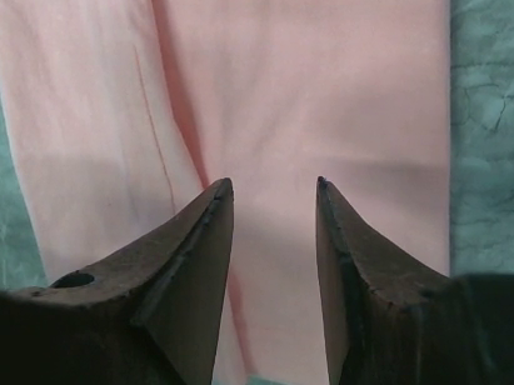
(1) If the gripper moves 50 mm in the direction it points, is it still short of the pink cloth seen at [209, 6], or not? (yes/no)
Solution: yes
(2) Work out how far left or right the pink cloth seen at [209, 6] is from the claw. (Unit: millimetres)
Solution: 26 mm to the left
